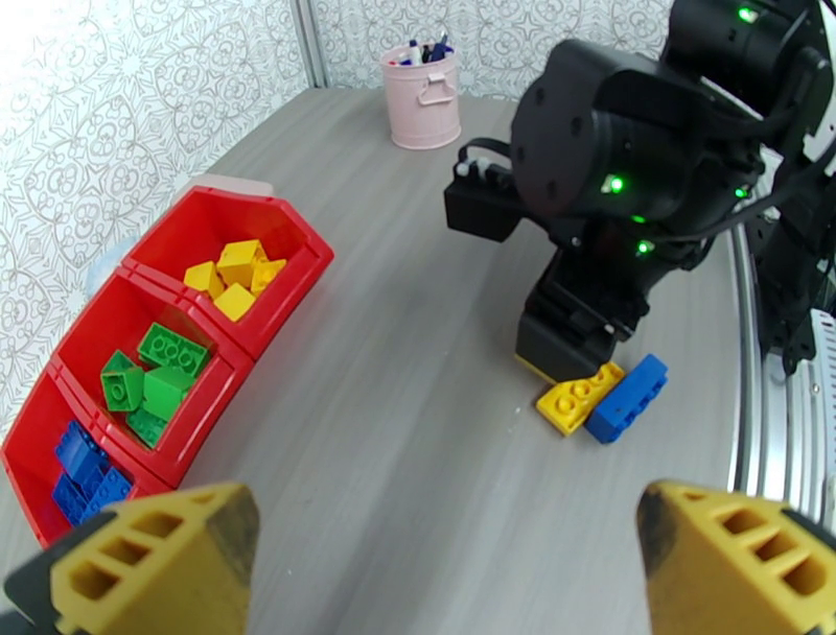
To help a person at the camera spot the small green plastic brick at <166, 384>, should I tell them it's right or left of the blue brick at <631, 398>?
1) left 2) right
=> 1) left
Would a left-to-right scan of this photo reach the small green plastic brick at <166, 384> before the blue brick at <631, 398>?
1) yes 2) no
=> 1) yes
